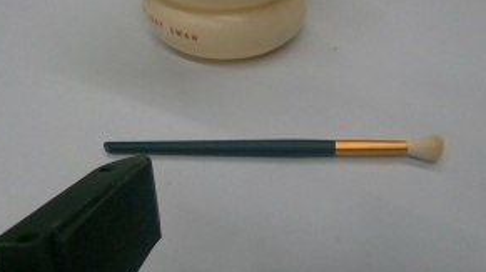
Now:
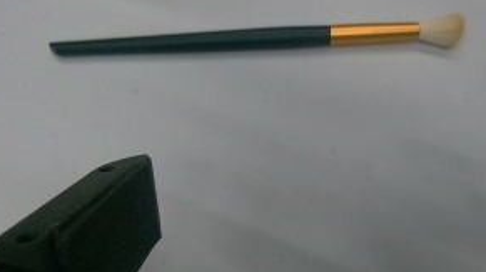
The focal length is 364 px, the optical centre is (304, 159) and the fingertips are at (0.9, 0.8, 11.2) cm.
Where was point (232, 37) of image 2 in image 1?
[255, 145]
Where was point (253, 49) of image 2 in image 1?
[271, 155]
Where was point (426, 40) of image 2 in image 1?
[414, 155]
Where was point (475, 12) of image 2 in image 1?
[452, 136]
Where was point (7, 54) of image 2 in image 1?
[68, 149]
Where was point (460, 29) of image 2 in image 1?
[440, 146]
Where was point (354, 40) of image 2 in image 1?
[355, 153]
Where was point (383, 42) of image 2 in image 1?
[378, 155]
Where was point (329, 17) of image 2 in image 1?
[335, 134]
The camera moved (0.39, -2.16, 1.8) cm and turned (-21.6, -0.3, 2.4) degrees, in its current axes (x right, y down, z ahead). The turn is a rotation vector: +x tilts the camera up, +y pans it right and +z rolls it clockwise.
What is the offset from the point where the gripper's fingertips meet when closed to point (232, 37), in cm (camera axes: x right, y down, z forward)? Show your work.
In image 1: (255, 145)
Lens distortion: small
With the camera's turn undone = (255, 145) rotated by (21.6, 0.3, -2.4) degrees = (249, 1)
Shift in y = 1 − 37 = -36 px
Pixels from centre = 1 − 159 = -158 px
Depth = (focal length × move down − pixels from centre × move ahead) ÷ shift = (364 × (-2.16) − (-158) × 1.8) ÷ (-36) = (-786.24 − (-284.4)) ÷ (-36) = -501.84 ÷ (-36) = 13.9 cm
Right of the camera = (x − centre x) × depth ÷ focal length = (232 − 304) × 13.9 ÷ 364 = -2.7 cm
Down from the camera = (y − centre y) × depth ÷ focal length = (37 − 159) × 13.9 ÷ 364 = -4.7 cm
Offset = (right, down, depth) − fingertips = (-2.7, -4.7, 13.9) − (0.9, 0.8, 11.2) = (-3.6, -5.5, 2.7) cm
Between the fingers? no
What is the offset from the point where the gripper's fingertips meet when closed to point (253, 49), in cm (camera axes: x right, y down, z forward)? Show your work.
In image 1: (271, 155)
Lens distortion: small
With the camera's turn undone = (271, 155) rotated by (21.6, 0.3, -2.4) degrees = (267, 12)
Shift in y = 12 − 49 = -37 px
Pixels from centre = 12 − 159 = -147 px
Depth = (focal length × move down − pixels from centre × move ahead) ÷ shift = (364 × (-2.16) − (-147) × 1.8) ÷ (-37) = (-786.24 − (-264.6)) ÷ (-37) = -521.64 ÷ (-37) = 14.1 cm
Right of the camera = (x − centre x) × depth ÷ focal length = (253 − 304) × 14.1 ÷ 364 = -2.0 cm
Down from the camera = (y − centre y) × depth ÷ focal length = (49 − 159) × 14.1 ÷ 364 = -4.3 cm
Offset = (right, down, depth) − fingertips = (-2.0, -4.3, 14.1) − (0.9, 0.8, 11.2) = (-2.9, -5.1, 2.9) cm
Between the fingers? no
